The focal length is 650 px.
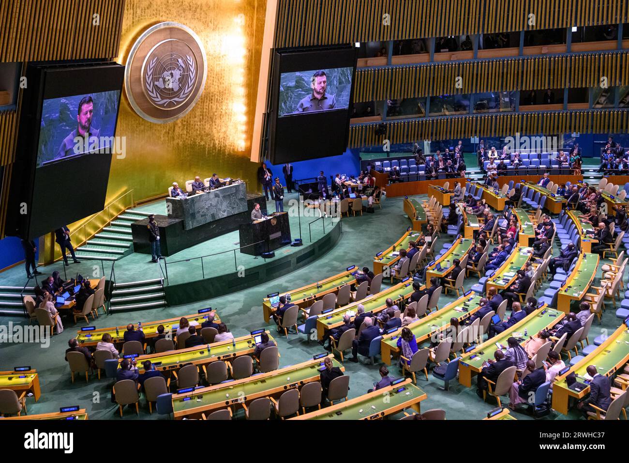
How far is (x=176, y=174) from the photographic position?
22125mm

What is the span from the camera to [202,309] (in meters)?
15.0

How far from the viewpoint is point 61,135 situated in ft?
47.3

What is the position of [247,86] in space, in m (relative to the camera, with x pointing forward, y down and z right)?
(23.16, -5.13, -2.39)

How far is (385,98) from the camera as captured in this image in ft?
84.5

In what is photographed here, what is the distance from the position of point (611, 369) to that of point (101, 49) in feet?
40.2

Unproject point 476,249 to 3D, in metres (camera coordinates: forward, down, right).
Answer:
(17.33, 0.47, 4.30)

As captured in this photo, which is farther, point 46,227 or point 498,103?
point 498,103

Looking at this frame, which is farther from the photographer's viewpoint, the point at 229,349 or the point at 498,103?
the point at 498,103

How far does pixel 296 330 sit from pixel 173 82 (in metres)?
10.2

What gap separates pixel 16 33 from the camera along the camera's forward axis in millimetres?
12797

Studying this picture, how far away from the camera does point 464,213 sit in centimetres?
2119

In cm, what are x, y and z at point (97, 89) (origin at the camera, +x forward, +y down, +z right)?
(1491, -323, -494)

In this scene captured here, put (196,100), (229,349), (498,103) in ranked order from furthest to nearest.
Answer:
(498,103)
(196,100)
(229,349)

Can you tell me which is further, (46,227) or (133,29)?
(133,29)

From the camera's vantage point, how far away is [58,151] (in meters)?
14.6

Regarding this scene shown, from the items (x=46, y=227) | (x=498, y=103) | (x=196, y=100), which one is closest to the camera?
(x=46, y=227)

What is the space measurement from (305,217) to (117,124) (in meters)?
6.76

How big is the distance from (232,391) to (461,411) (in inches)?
149

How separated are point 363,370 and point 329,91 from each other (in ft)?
33.4

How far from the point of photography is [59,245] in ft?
60.6

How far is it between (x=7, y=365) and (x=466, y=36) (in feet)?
69.9

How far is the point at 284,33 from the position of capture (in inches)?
754
